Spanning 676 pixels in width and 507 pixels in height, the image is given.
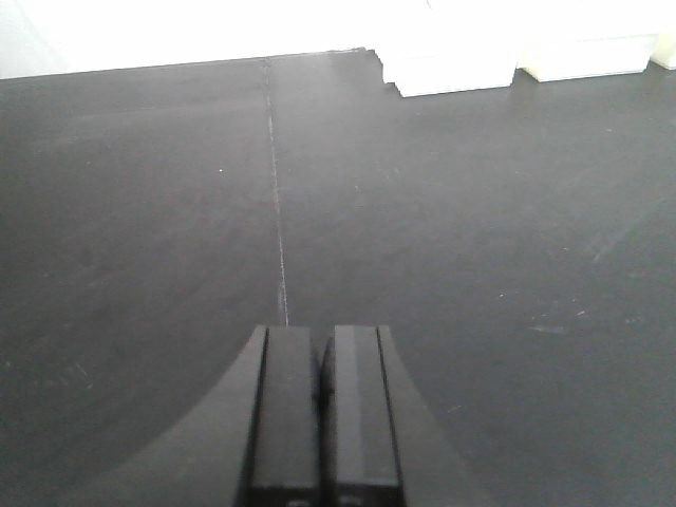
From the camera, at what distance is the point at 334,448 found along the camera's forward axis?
7.6cm

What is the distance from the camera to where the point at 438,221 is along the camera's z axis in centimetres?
38.8

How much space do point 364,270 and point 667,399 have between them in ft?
0.581

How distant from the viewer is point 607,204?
39.4 centimetres

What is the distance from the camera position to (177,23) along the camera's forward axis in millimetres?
716

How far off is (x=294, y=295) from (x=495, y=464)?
6.02 inches

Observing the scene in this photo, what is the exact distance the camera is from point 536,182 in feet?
1.390

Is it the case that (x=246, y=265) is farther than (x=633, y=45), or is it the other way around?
(x=633, y=45)

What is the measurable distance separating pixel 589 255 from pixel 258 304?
0.721ft

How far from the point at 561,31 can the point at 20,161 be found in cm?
56.5

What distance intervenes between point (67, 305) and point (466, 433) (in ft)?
0.837

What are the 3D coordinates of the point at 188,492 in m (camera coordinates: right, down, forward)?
(-0.016, 0.031, 0.062)

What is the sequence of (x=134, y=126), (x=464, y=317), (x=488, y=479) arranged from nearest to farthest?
(x=488, y=479) → (x=464, y=317) → (x=134, y=126)

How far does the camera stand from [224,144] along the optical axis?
526 millimetres

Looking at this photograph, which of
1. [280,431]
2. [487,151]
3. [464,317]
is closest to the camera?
[280,431]

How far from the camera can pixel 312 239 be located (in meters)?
0.382

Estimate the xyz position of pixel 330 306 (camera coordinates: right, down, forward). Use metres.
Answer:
(0.003, 0.048, 0.324)

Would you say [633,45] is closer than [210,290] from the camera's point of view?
No

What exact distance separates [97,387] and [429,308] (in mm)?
192

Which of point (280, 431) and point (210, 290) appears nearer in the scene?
point (280, 431)

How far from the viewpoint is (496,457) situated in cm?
23.8

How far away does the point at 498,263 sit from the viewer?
1.133 feet

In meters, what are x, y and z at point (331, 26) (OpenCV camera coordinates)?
(0.008, -0.290, 0.746)
